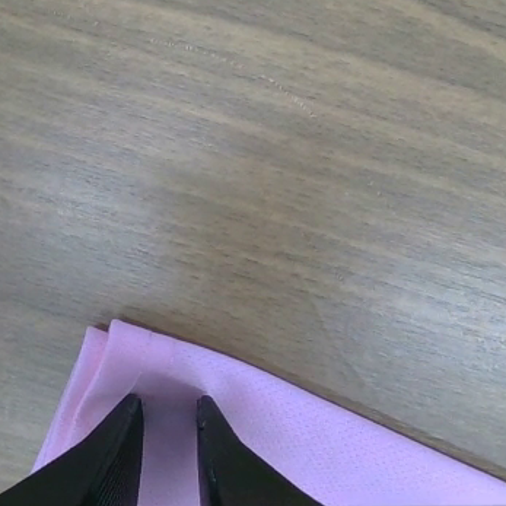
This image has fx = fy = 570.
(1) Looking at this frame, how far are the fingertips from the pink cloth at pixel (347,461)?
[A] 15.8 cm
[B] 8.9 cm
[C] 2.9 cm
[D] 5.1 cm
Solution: D
